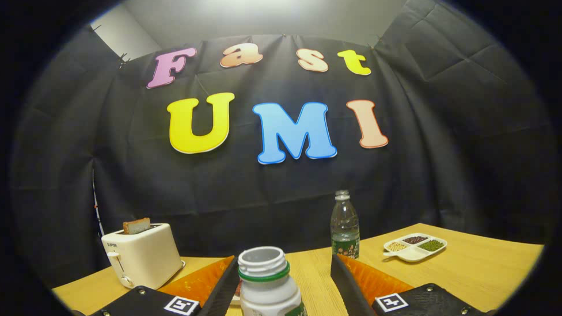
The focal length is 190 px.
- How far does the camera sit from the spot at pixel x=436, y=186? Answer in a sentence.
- The spot at pixel x=436, y=186 is at a depth of 71.7 centimeters.
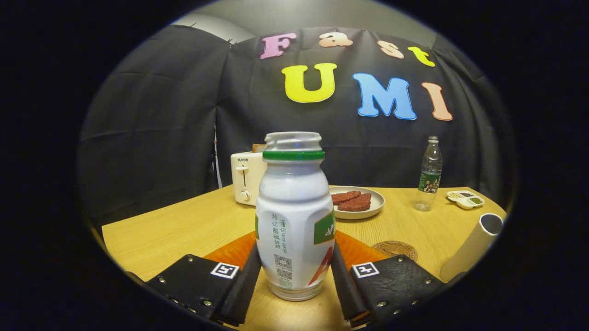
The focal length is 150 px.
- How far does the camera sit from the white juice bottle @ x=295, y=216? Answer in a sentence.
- The white juice bottle @ x=295, y=216 is at a depth of 7.9 centimeters.
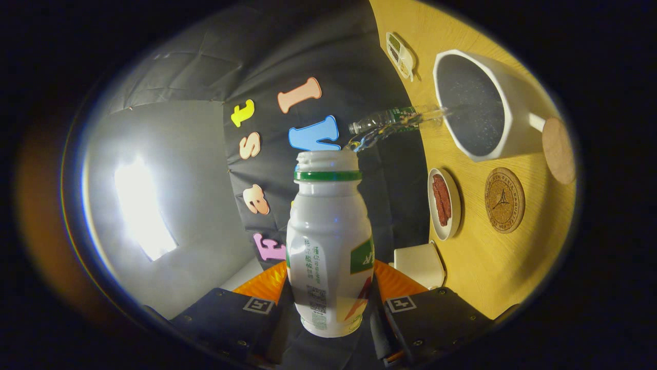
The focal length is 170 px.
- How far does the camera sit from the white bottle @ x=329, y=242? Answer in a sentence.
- The white bottle @ x=329, y=242 is at a depth of 7.7 centimeters.
